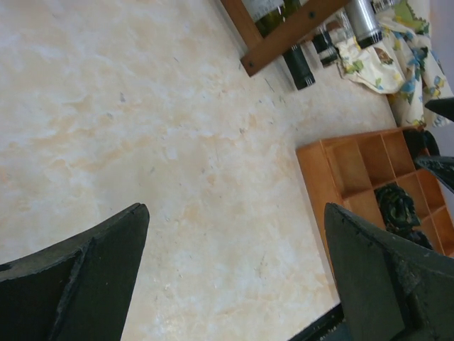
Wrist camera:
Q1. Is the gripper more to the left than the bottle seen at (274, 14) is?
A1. Yes

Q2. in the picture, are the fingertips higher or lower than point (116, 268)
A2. Higher.

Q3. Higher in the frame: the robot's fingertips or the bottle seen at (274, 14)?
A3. The bottle seen at (274, 14).

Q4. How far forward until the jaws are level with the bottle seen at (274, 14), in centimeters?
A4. 34.9 cm.

